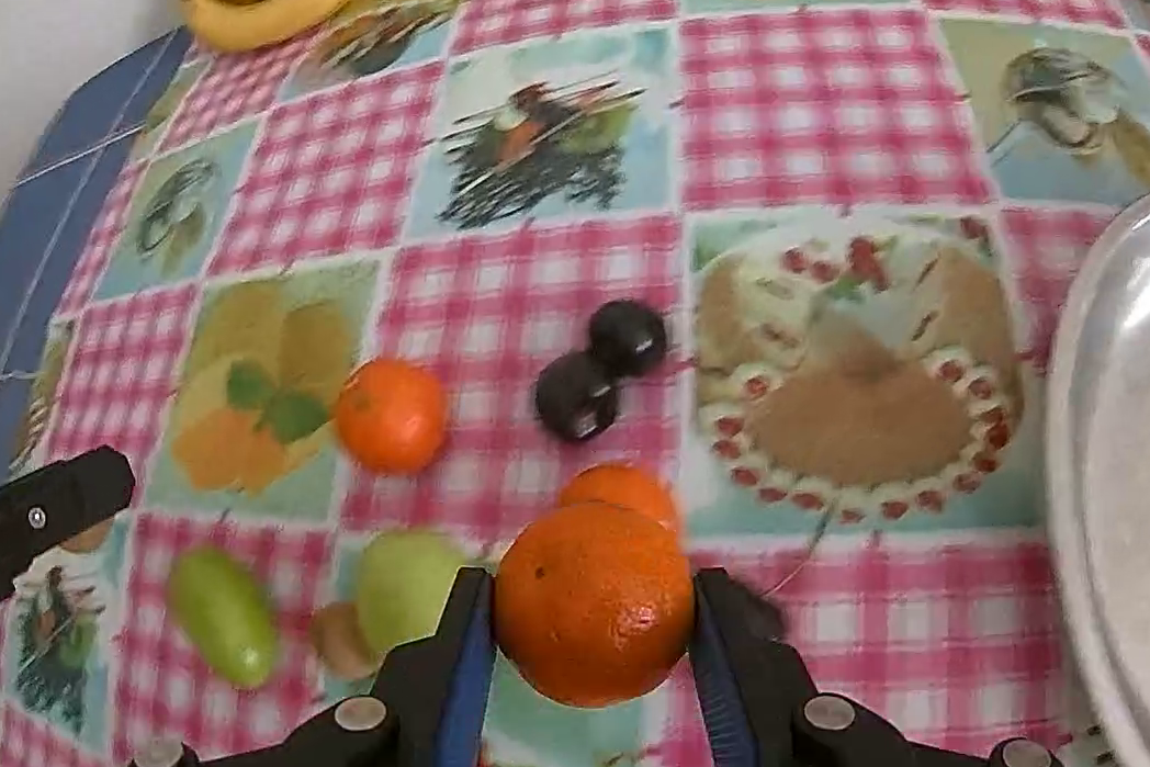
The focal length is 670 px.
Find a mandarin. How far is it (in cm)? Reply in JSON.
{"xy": [392, 414], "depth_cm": 20.7}
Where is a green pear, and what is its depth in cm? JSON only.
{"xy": [406, 589], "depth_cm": 17.9}
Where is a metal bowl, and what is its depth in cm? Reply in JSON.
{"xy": [1126, 604], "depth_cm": 14.9}
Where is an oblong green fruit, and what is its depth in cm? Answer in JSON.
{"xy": [223, 613], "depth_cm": 19.7}
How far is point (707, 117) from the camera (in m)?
0.256
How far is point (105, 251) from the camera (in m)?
0.356
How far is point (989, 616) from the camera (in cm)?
16.4
